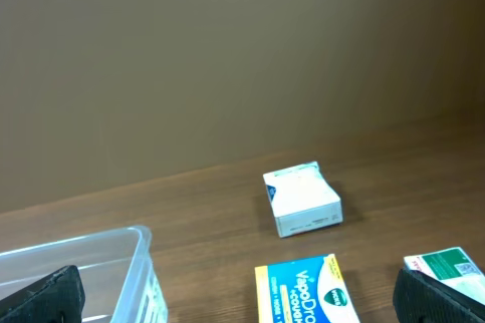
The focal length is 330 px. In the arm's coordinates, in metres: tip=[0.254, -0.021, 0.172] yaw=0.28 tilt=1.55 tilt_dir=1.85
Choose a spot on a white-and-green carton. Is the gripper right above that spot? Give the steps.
White-and-green carton: pixel (447, 265)
Where the gripper would land: below the picture
Error right in the picture: about 0.147 m
Error up in the picture: about 0.148 m
Picture right, in the arm's axes = (cos(yaw), sin(yaw)) = (cos(0.28), sin(0.28)) = (0.961, 0.276)
Picture up, in the arm's axes = (-sin(yaw), cos(yaw)) = (-0.276, 0.961)
Move = error right * picture right + error up * picture up = 0.147 * (0.961, 0.276) + 0.148 * (-0.276, 0.961) = (0.100, 0.183) m
New position = tip + move = (0.254, -0.021) + (0.100, 0.183) = (0.354, 0.162) m
Distance to move = sqrt(0.100^2 + 0.183^2) = 0.209 m
Lined up (within 0.02 m)? 0.209 >= 0.02, so no
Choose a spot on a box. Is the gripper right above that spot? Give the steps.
Box: pixel (304, 200)
Where the gripper would land: below the picture
Error right in the picture: about 0.042 m
Error up in the picture: about 0.271 m
Picture right, in the arm's axes = (cos(yaw), sin(yaw)) = (cos(0.28), sin(0.28)) = (0.961, 0.276)
Picture up, in the arm's axes = (-sin(yaw), cos(yaw)) = (-0.276, 0.961)
Move = error right * picture right + error up * picture up = 0.042 * (0.961, 0.276) + 0.271 * (-0.276, 0.961) = (-0.034, 0.272) m
New position = tip + move = (0.254, -0.021) + (-0.034, 0.272) = (0.220, 0.251) m
Distance to move = sqrt((-0.034)^2 + 0.272^2) = 0.274 m
Lined up (within 0.02 m)? 0.274 >= 0.02, so no
